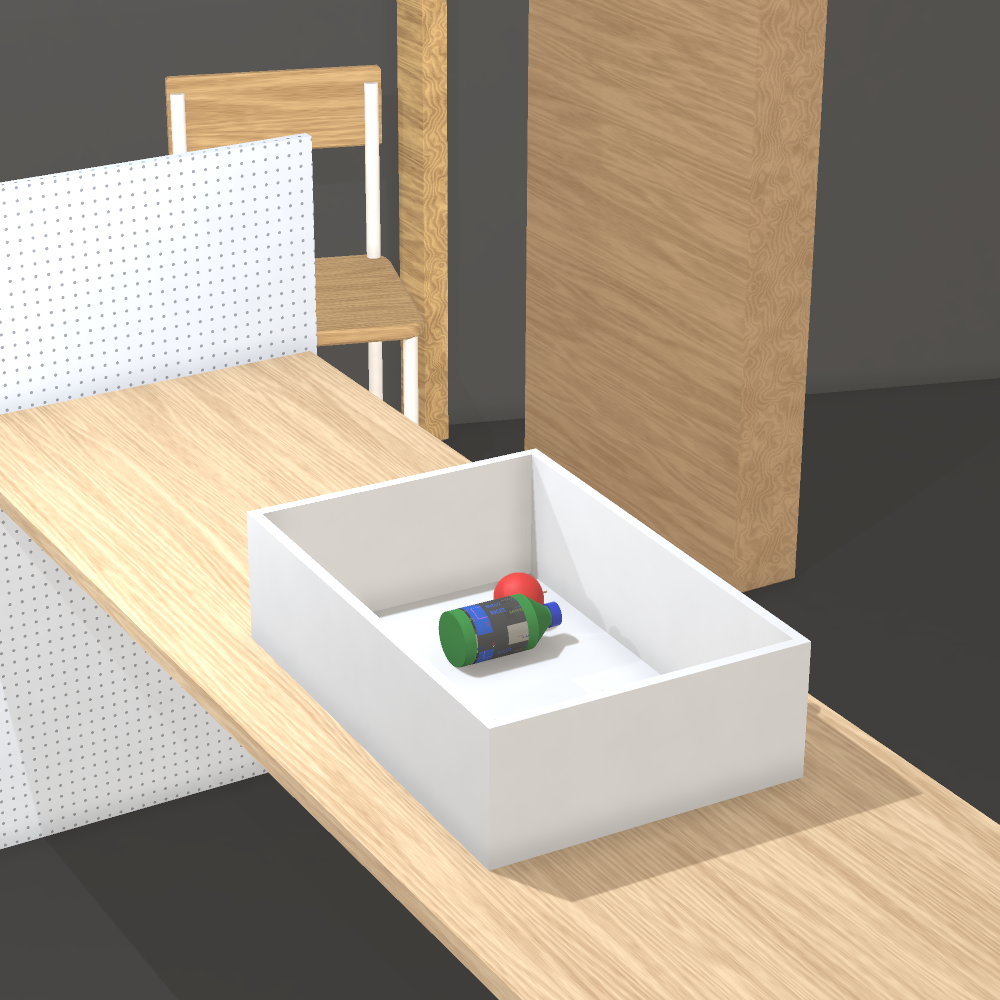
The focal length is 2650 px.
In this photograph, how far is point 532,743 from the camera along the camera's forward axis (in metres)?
2.73

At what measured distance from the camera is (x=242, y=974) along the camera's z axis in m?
3.85

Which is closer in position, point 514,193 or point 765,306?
point 765,306

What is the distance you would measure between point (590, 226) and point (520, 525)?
185.8cm

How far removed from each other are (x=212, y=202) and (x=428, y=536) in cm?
87.0

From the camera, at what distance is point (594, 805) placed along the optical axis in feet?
9.21

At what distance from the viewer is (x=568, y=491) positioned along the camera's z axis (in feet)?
10.72

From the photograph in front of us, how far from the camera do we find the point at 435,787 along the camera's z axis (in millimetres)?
2843

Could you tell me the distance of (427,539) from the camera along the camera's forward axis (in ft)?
10.83

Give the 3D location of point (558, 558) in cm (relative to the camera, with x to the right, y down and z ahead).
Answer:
(7.4, 7.4, 332.6)

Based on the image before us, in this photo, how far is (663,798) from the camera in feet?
9.36

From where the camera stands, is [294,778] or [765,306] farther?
[765,306]

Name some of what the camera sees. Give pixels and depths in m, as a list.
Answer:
- bottle (495, 628): 3.147 m

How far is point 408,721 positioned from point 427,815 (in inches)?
4.08

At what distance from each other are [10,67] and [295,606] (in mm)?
2424

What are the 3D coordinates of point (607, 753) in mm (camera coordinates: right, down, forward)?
(113, 267, 2788)

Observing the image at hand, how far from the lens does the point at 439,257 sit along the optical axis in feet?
17.93

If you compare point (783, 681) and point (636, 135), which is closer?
point (783, 681)
